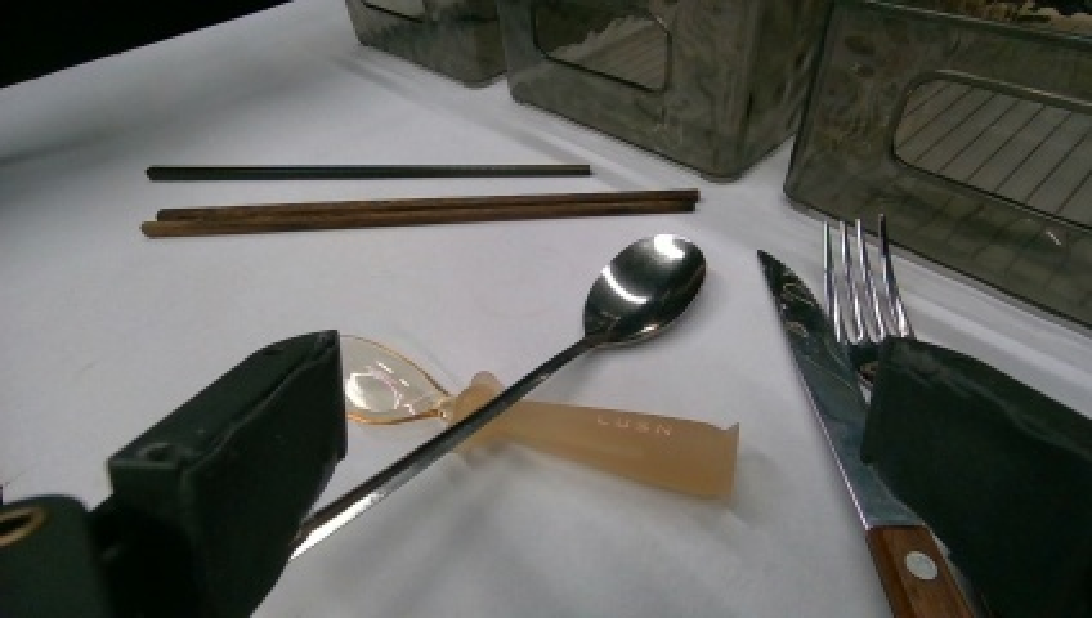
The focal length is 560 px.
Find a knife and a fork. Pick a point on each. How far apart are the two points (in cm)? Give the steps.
Knife: pixel (923, 590), depth: about 11.6 cm
Fork: pixel (874, 320), depth: about 17.6 cm
Gap across the image: about 6.1 cm
Depth gap = 17.6 - 11.6 = 6.0 cm
Total distance = sqrt(gap across the image^2 + depth gap^2) = sqrt(6.1^2 + 6.0^2) = 8.6 cm
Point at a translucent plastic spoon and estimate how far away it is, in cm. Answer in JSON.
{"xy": [673, 454], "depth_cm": 14.1}
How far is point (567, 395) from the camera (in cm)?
17.1
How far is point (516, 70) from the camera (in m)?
0.300
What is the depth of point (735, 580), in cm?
13.0
